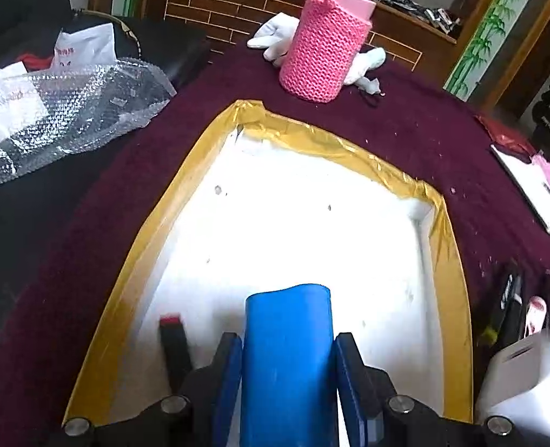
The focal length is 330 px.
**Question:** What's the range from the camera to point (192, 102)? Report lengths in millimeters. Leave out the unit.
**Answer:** 313

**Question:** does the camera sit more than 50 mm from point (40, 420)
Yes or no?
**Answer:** yes

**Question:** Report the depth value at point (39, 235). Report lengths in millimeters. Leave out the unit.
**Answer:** 520

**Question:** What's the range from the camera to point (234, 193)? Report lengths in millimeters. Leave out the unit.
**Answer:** 235

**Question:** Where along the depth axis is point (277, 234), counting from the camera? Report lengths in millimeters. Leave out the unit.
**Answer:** 225

